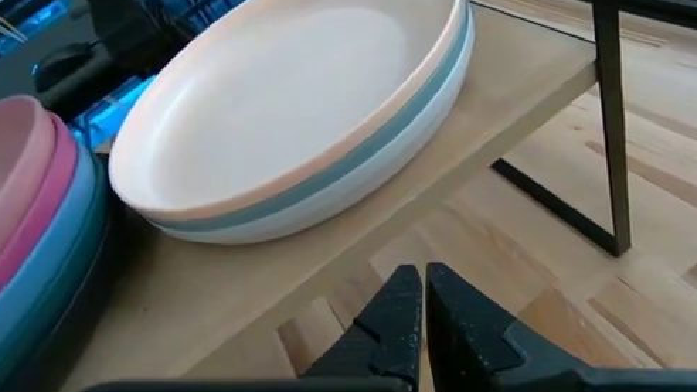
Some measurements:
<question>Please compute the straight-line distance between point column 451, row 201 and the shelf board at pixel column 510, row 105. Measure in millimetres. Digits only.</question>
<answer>185</answer>
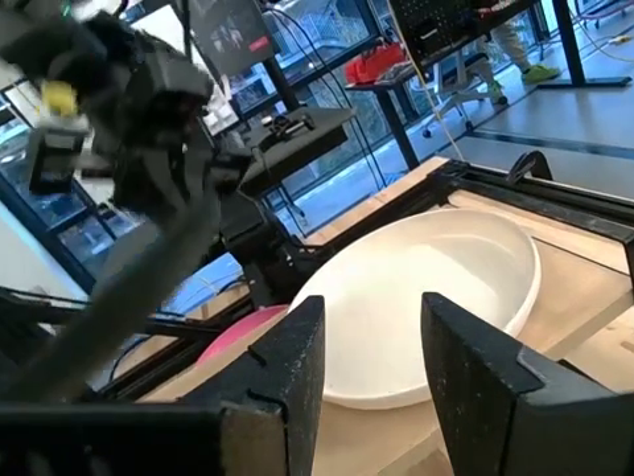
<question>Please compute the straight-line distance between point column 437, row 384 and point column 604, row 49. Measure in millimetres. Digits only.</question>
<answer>4151</answer>
